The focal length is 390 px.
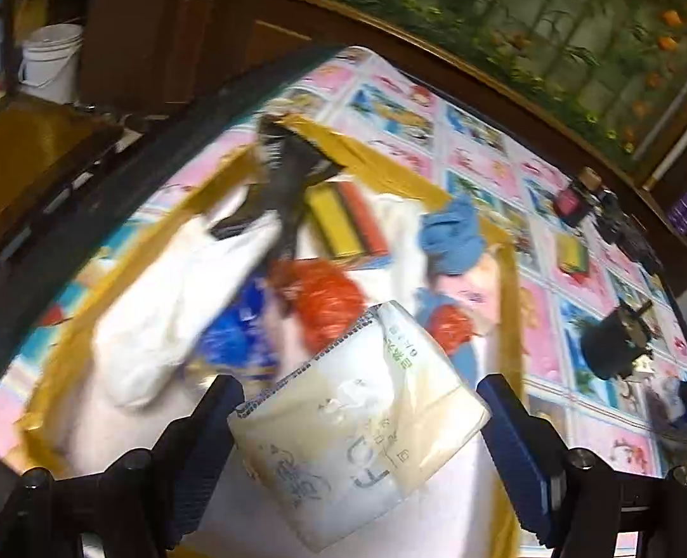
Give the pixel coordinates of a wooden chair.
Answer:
(9,166)

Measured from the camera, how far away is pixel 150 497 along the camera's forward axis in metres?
0.069

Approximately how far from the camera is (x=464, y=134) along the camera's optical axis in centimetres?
60.3

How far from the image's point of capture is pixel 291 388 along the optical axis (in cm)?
10.7

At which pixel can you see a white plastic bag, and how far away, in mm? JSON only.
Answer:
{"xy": [168, 318], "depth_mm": 162}

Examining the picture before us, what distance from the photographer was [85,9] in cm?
121.4

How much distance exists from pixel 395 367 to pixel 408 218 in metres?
0.211

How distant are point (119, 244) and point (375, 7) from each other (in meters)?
1.339

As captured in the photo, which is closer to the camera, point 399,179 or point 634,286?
point 399,179

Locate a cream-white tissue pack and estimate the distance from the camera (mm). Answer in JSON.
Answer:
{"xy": [365, 432], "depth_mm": 99}

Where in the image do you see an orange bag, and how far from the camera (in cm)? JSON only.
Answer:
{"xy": [327, 299], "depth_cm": 21.3}

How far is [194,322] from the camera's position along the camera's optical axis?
0.166 meters

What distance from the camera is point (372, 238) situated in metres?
0.280

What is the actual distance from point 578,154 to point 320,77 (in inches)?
48.75

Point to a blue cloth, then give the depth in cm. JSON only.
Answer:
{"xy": [454, 236], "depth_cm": 27.5}

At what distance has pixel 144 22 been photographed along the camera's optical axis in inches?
42.56

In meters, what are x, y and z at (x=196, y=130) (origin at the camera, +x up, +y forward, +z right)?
(0.137, 0.327, -0.136)

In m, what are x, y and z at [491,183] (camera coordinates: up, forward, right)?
(0.133, 0.508, 0.204)

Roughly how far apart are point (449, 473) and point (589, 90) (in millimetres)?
1587

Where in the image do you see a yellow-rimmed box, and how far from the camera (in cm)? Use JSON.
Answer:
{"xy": [512, 305], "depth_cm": 28.1}

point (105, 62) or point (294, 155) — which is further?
point (105, 62)

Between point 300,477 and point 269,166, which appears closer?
point 300,477

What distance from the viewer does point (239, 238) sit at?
0.187 metres
